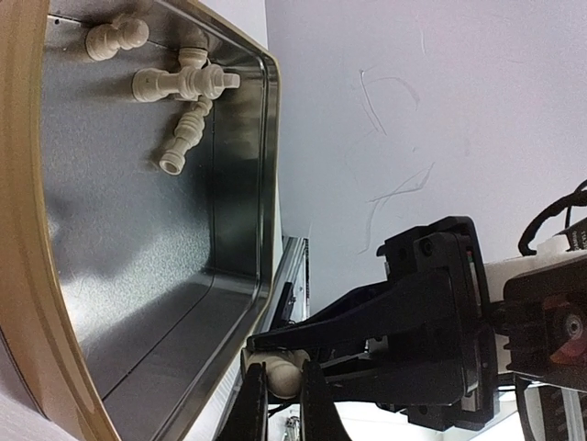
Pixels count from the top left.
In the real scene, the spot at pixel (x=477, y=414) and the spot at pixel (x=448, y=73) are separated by 379 mm, point to point.
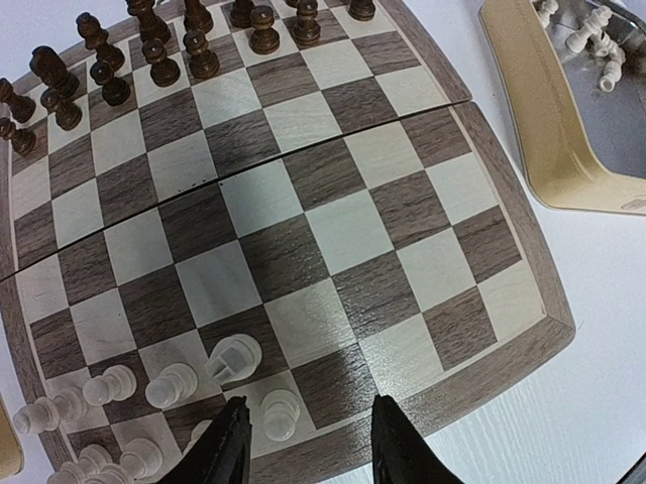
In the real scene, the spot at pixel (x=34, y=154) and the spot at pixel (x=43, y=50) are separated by 60 mm, point to point.
